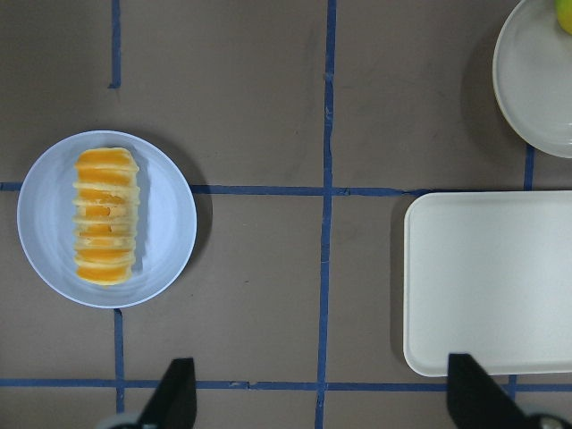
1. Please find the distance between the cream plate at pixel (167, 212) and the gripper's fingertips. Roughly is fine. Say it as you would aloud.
Thirty-seven centimetres
